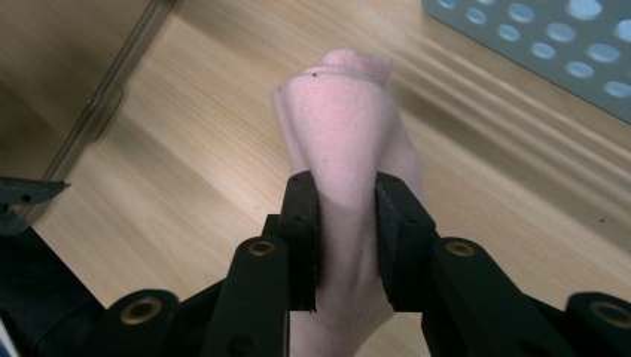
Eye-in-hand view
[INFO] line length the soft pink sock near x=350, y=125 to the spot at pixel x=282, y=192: 9.1 centimeters.
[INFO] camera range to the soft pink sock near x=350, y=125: 9.6 centimeters.
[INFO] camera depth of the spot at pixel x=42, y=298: 21.5 centimeters.
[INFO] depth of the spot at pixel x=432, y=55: 16.2 centimeters.
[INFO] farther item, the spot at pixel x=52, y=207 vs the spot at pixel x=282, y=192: The spot at pixel x=52, y=207.
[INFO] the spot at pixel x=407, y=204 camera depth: 8.3 centimeters.
